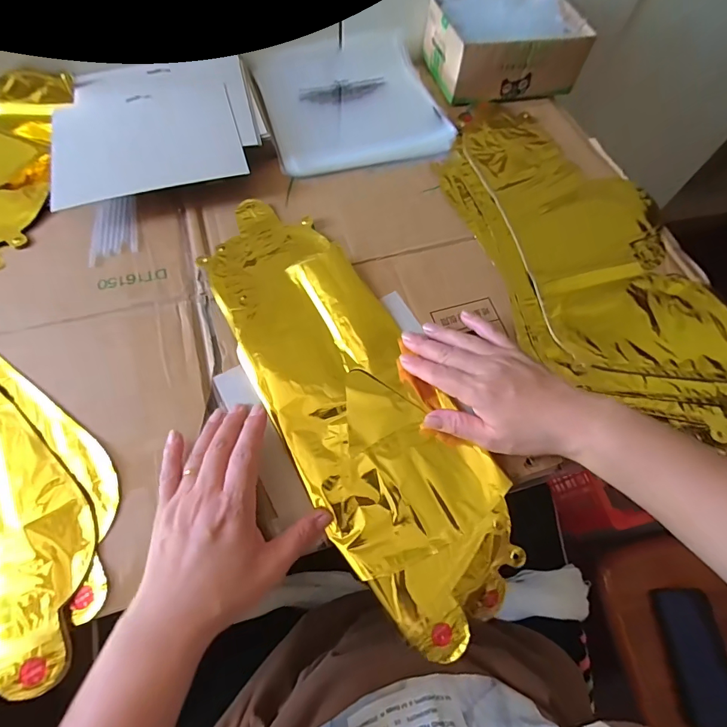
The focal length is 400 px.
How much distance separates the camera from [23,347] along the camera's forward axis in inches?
14.30

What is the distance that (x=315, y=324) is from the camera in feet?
1.251

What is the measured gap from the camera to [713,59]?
0.923 metres

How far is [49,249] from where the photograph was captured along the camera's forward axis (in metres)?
0.414

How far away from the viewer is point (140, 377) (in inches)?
14.10

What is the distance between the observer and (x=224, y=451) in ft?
0.984

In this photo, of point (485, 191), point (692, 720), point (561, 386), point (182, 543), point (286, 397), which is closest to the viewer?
point (182, 543)

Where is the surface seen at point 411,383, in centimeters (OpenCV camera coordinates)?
(4.4, 1.8, 36.6)

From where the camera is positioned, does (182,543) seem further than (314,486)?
No

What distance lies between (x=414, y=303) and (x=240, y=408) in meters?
0.193

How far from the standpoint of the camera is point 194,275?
404 millimetres

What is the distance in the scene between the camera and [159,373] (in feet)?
1.175

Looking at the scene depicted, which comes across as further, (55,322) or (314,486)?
(55,322)

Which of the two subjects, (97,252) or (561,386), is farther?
(97,252)

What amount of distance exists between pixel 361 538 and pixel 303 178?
395 millimetres

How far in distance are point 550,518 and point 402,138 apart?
54.4cm

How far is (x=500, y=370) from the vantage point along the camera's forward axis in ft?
1.047

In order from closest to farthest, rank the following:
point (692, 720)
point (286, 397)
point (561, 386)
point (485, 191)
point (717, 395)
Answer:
point (561, 386), point (286, 397), point (717, 395), point (485, 191), point (692, 720)

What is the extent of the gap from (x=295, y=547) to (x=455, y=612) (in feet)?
0.423

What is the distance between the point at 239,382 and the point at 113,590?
174 millimetres

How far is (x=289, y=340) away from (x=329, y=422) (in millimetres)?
87

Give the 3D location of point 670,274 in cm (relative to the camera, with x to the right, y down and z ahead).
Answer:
(33.2, -9.7, 43.7)

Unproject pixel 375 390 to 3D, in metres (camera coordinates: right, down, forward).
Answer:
(0.011, 0.024, 0.358)
